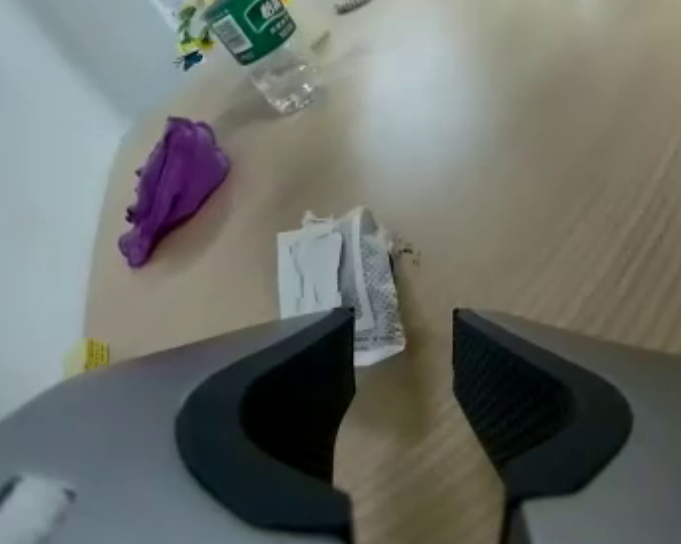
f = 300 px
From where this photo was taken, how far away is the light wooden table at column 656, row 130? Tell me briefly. Roughly 3.7 in from the viewpoint.
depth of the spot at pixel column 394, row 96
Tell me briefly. The spot at pixel column 394, row 96 sits about 8.0 in away.
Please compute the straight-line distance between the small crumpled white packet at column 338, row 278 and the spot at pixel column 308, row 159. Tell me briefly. They're about 5.0 in apart.
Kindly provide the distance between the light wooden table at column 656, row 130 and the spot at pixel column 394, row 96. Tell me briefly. ~7.3 in
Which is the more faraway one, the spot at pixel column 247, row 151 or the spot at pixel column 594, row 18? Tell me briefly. the spot at pixel column 247, row 151
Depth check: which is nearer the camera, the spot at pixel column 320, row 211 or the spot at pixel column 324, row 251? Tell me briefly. The spot at pixel column 324, row 251 is nearer.
